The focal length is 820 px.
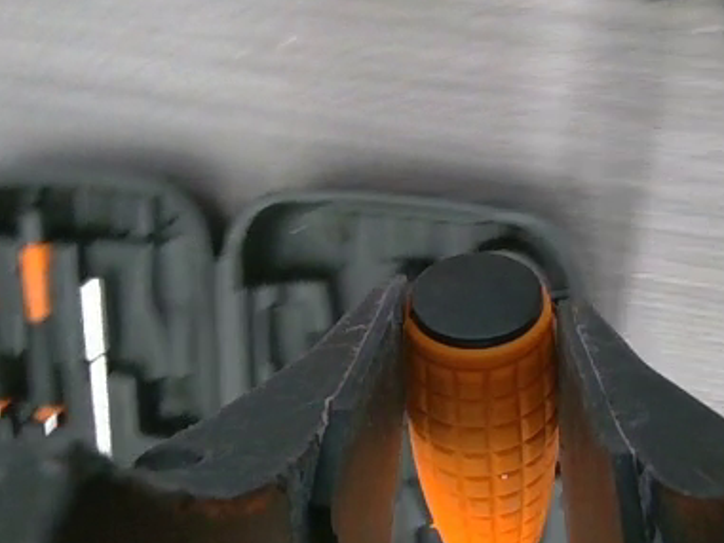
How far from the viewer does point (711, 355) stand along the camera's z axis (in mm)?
304

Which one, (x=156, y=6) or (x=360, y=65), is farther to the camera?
(x=156, y=6)

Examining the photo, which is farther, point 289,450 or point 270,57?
point 270,57

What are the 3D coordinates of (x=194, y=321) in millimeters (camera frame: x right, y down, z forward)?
(-68, 20, 363)

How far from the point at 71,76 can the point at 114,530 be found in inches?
14.66

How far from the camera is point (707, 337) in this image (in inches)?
11.94

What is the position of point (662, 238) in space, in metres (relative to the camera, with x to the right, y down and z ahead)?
(0.115, -0.012, 0.301)

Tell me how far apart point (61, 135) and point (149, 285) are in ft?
0.274

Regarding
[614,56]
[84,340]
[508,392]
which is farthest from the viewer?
[84,340]

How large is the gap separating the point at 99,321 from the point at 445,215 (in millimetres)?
158

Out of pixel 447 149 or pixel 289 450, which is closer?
pixel 289 450

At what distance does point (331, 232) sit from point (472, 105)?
0.080 m

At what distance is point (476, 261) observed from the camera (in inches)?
5.52

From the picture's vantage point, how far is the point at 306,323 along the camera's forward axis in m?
0.347

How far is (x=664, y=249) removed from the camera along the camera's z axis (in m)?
0.302

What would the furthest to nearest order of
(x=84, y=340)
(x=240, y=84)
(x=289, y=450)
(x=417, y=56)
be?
(x=84, y=340)
(x=240, y=84)
(x=417, y=56)
(x=289, y=450)

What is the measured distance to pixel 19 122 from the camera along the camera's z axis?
397 millimetres

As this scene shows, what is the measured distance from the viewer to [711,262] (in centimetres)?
29.6

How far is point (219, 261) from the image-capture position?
1.146 feet

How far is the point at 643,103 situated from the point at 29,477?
290 millimetres

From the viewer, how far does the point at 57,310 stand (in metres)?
0.382

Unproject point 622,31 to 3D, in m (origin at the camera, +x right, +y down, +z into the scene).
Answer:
(0.096, -0.089, 0.289)

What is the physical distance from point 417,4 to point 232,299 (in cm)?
14.0
